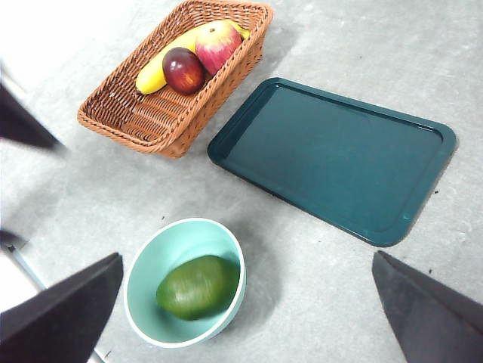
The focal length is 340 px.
- quick check: the pale teal ceramic bowl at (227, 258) left or right of the tool tip
- left
- Is the dark green oval avocado rightward of where the gripper currently is?
- no
- need the TCP aimed at the dark green oval avocado, camera frame up or down?
- down
- In gripper-forward terms, how far away is the pale teal ceramic bowl from the tips, in m? Round it.
- approx. 0.19 meters
- Would the gripper still be short of the dark green oval avocado after advancing 0.3 meters in the direction it points?
- no
